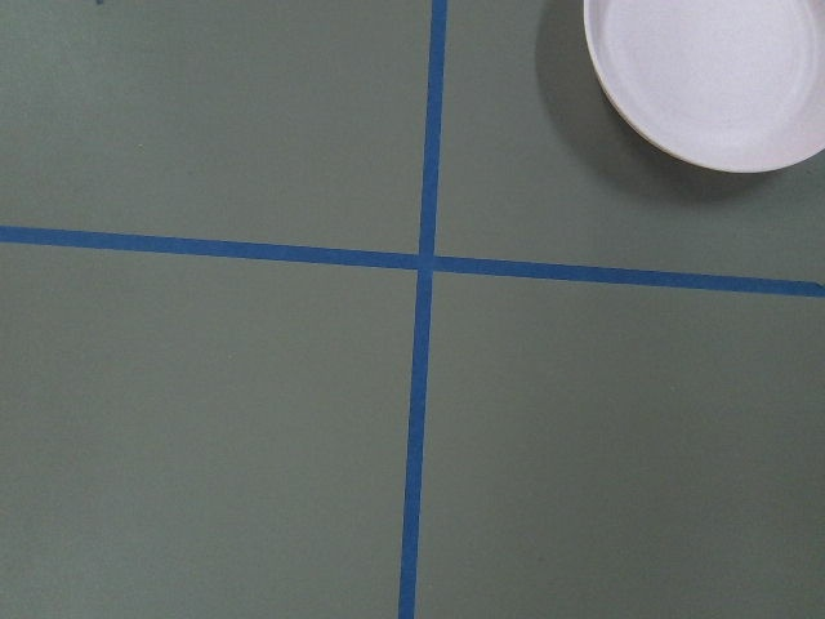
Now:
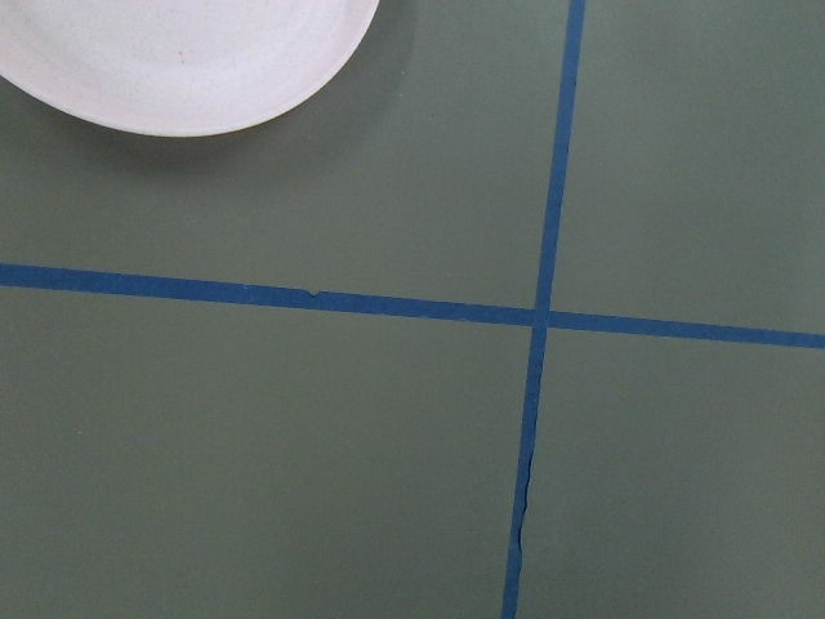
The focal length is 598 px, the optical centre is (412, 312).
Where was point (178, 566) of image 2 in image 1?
[738, 498]
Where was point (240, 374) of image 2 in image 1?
[776, 348]
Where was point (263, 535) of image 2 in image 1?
[797, 478]
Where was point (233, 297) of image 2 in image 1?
[769, 289]
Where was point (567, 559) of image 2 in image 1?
out of view
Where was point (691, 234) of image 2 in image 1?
out of view
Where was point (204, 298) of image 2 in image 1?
[749, 290]
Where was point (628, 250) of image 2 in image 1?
out of view
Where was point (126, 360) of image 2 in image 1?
[700, 336]
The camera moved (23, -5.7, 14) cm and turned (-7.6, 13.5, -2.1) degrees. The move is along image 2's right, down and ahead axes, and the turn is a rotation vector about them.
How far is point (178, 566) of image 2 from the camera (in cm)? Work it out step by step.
Same point in image 1: (738, 498)
Lens distortion: small
With the camera's turn undone = (738, 498) rotated by (7.6, -13.5, 2.1) degrees = (562, 409)
Shift in x = 562 - 178 = 384 px
Pixels from centre = 562 - 412 = 150 px
Depth = (focal length * move right - pixels from centre * move ahead) / shift = (598 * 23 - 150 * 14) / 384 = (13754 - 2100) / 384 = 11654 / 384 = 30.3 cm
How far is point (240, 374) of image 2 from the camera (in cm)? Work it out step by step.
Same point in image 1: (776, 348)
Lens distortion: small
With the camera's turn undone = (776, 348) rotated by (7.6, -13.5, 2.1) degrees = (604, 278)
Shift in x = 604 - 240 = 364 px
Pixels from centre = 604 - 412 = 192 px
Depth = (focal length * move right - pixels from centre * move ahead) / shift = (598 * 23 - 192 * 14) / 364 = (13754 - 2688) / 364 = 11066 / 364 = 30.4 cm
